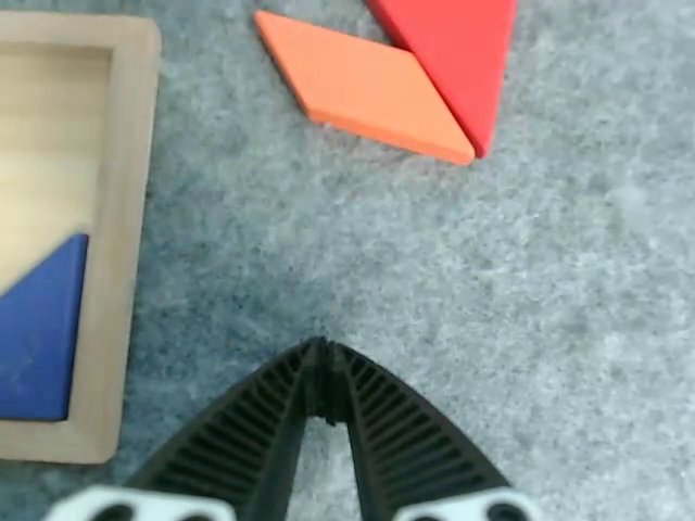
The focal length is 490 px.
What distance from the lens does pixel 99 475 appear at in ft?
0.426

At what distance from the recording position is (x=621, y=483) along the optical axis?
0.132 meters

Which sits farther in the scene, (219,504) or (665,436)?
(665,436)

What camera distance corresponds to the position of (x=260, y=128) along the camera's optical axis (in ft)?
0.473

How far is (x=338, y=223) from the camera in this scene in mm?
141

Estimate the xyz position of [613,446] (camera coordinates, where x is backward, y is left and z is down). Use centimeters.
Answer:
(-13.4, -6.9, 5.1)

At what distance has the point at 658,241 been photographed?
0.142m

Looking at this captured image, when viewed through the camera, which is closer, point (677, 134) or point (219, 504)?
point (219, 504)

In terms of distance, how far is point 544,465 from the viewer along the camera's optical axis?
13.3 centimetres

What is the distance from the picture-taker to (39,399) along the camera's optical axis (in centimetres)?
12.2

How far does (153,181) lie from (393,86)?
0.074 m

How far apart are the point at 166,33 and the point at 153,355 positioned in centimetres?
9.6

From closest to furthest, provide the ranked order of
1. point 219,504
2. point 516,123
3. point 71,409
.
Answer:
1. point 219,504
2. point 71,409
3. point 516,123

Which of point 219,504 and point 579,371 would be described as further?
point 579,371

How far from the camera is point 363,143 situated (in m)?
0.144

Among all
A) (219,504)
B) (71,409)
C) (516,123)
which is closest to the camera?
(219,504)

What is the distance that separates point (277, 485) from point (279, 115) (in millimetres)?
101

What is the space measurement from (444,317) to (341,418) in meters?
0.043

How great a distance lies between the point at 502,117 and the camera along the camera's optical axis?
0.146 meters

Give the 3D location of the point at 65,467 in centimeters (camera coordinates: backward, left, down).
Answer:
(-13.0, 7.8, 5.5)

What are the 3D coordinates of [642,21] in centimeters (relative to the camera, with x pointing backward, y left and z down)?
(-15.1, -8.7, -7.4)

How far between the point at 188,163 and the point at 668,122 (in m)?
0.143
